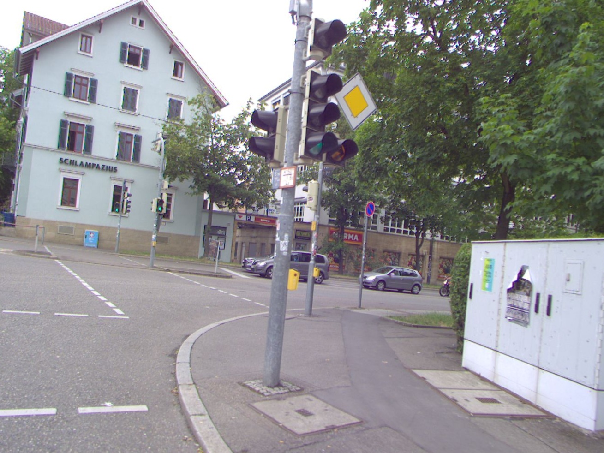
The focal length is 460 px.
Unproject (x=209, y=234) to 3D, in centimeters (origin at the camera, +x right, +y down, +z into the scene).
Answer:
(-607, 52, 2975)

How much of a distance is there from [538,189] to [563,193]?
29 centimetres

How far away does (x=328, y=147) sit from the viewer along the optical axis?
14.5 feet

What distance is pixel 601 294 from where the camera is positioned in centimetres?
414

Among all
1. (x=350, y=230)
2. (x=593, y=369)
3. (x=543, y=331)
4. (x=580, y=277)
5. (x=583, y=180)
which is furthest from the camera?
(x=350, y=230)

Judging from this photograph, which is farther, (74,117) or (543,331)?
(74,117)

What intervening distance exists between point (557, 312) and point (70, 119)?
31369 mm

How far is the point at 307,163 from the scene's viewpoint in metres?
4.42

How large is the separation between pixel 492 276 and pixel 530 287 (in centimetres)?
80

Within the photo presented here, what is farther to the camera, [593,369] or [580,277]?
[580,277]

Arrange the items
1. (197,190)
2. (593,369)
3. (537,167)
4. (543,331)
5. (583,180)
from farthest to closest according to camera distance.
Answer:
(197,190) → (537,167) → (583,180) → (543,331) → (593,369)

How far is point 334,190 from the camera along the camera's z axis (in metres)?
33.9

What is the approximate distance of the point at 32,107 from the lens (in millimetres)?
28471

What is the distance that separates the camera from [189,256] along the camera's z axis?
3311cm

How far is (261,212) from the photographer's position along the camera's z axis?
3585 centimetres

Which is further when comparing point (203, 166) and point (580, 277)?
point (203, 166)

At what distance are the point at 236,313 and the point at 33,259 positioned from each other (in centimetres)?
981

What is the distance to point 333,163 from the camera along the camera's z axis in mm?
4596

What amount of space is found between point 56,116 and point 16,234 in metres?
7.63

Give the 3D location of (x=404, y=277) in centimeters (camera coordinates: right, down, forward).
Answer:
(594, 284, 2643)

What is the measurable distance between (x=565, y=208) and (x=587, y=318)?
10.8 feet

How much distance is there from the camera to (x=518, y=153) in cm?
598

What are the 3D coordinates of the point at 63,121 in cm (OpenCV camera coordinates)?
(-1531, -648, 2923)
